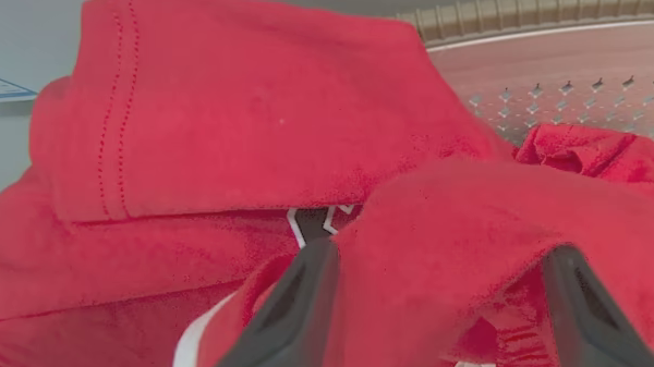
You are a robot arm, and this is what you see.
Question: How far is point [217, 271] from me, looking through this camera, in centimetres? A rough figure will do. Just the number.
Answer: 17

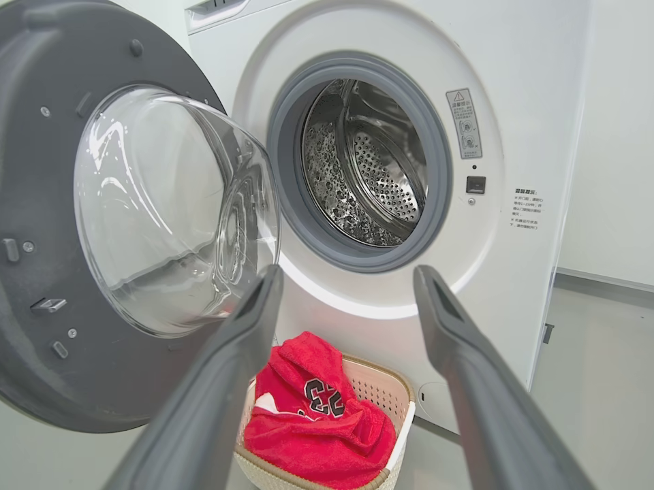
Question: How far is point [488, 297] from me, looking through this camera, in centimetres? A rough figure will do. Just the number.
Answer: 44

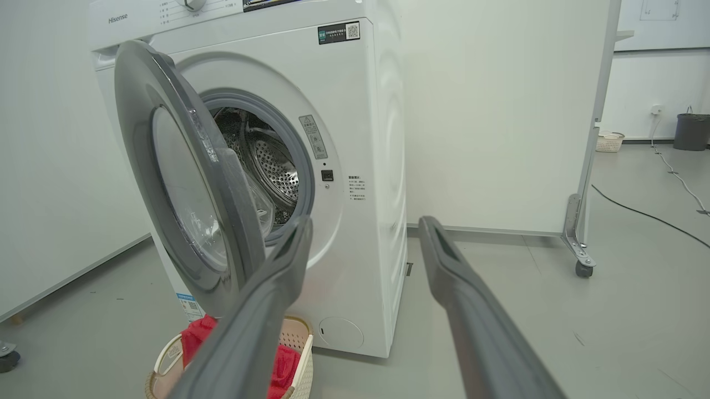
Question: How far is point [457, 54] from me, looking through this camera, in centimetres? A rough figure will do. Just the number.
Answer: 87

